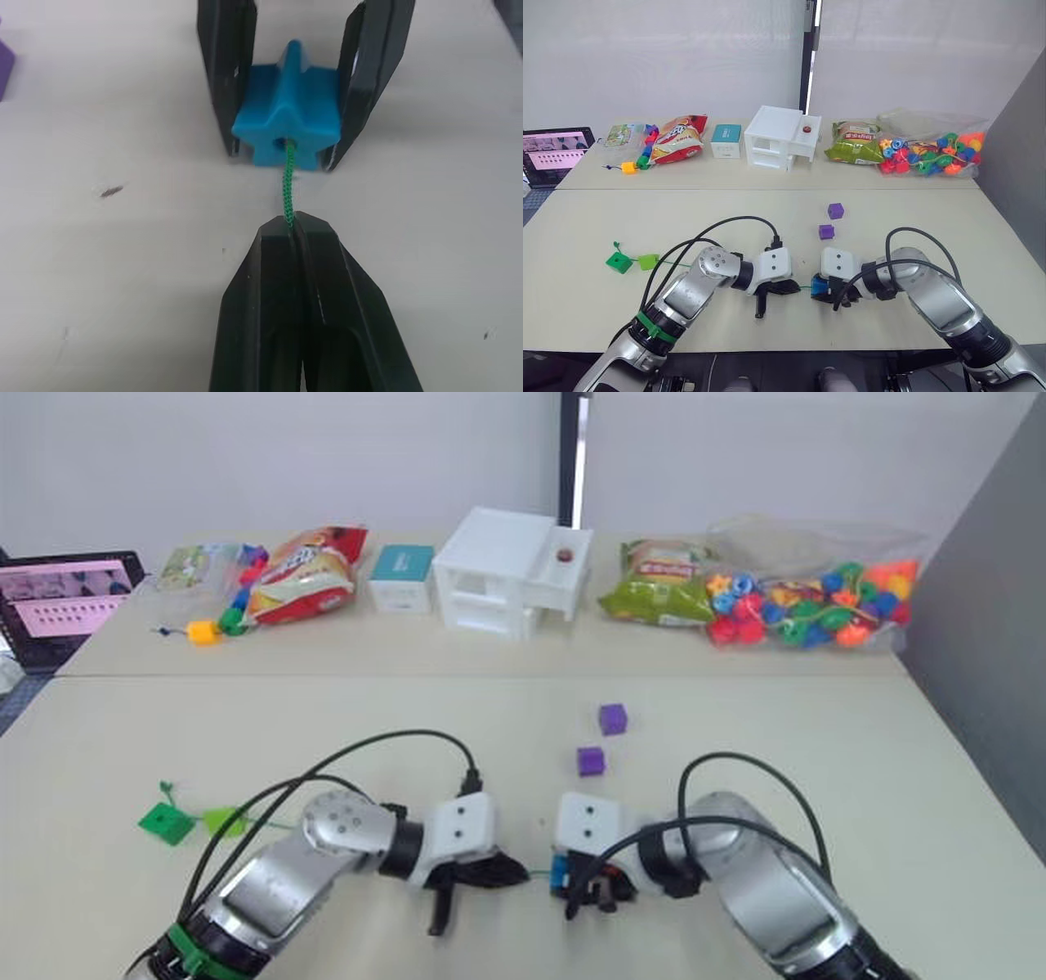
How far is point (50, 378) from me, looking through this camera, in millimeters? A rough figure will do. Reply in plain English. I'd say 83 mm.
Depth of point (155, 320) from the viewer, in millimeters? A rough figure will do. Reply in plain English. The camera is 88 mm from point (155, 320).
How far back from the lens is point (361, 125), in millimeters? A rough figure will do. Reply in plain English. Looks like 96 mm.
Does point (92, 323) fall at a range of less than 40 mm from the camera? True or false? false
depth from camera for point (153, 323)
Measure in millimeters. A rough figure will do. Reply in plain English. Maybe 88 mm.
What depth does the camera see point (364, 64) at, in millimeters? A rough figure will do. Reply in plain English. I'd estimate 89 mm.
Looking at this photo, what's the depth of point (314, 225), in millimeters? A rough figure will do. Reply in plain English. Its depth is about 82 mm.
